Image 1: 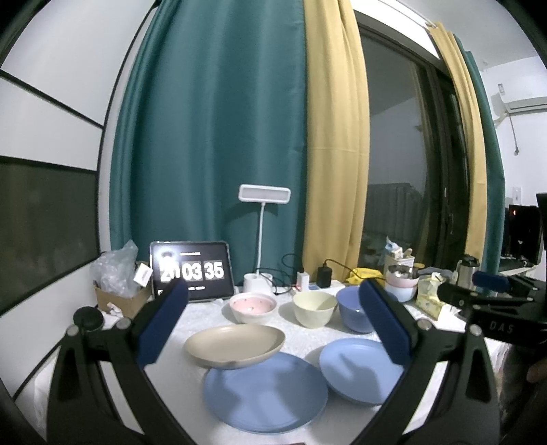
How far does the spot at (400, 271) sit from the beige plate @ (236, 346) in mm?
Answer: My estimate is 564 mm.
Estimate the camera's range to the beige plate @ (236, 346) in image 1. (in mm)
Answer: The beige plate @ (236, 346) in image 1 sits about 384 mm away.
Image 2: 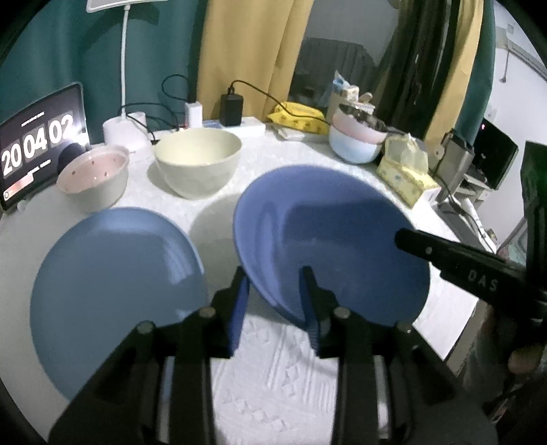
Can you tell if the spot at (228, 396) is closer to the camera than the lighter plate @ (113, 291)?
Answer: Yes.
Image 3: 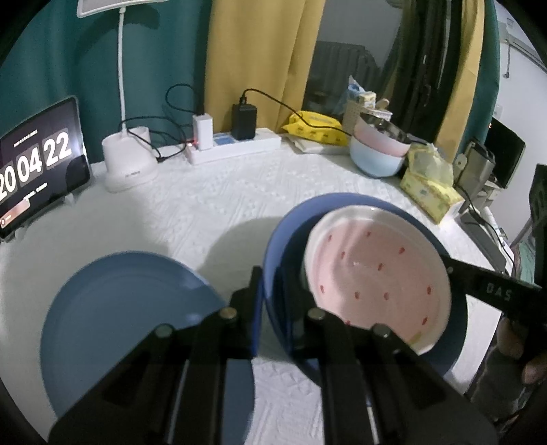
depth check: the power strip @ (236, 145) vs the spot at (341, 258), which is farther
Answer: The power strip @ (236, 145) is more distant.
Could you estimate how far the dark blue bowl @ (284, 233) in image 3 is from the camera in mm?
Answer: 136 mm.
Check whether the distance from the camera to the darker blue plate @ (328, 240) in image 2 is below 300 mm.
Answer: Yes.
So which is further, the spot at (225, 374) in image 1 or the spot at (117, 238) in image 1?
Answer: The spot at (117, 238) in image 1 is farther.
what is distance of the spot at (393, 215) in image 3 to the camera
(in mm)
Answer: The camera is 156 mm from the spot at (393, 215) in image 3.
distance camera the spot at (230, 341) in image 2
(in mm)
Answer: 70 mm.
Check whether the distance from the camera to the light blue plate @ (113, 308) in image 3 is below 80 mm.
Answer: No.
